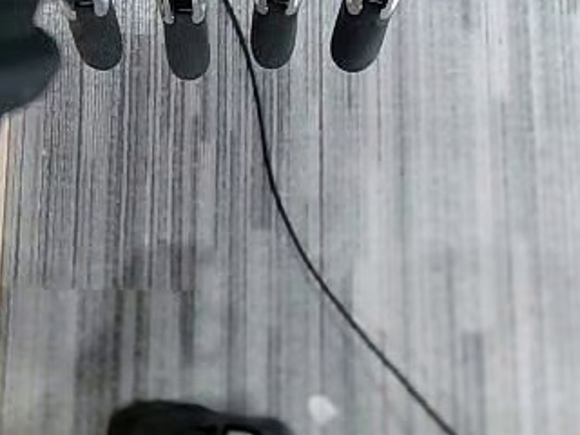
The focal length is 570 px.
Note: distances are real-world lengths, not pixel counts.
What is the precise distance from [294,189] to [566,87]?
29.9cm

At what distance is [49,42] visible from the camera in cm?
6.2

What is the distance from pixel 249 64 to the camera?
61.4 cm

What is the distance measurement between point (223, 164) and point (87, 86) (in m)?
0.176

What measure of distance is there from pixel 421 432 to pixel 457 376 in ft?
0.215

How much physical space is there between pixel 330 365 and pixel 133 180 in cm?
27.7

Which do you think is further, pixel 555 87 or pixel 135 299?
pixel 555 87

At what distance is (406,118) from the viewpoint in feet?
2.085

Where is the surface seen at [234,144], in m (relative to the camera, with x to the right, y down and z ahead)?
(-0.059, -0.078, 0.608)

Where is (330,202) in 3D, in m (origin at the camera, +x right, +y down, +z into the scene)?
(0.040, -0.016, 0.616)

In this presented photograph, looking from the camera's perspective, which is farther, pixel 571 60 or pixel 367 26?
pixel 571 60

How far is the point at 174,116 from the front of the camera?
0.602 meters

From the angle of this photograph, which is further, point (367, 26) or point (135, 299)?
point (135, 299)

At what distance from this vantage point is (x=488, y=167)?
0.642 metres

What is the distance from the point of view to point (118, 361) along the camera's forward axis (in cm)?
56.8

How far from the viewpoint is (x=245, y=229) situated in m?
0.600

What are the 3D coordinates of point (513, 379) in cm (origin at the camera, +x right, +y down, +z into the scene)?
(21.0, 15.7, 62.4)

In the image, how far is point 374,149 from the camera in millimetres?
628

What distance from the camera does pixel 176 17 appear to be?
0.168m

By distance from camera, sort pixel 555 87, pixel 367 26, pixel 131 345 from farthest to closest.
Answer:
pixel 555 87 → pixel 131 345 → pixel 367 26

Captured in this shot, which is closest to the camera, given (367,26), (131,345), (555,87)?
(367,26)

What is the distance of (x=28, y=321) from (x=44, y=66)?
0.570 meters
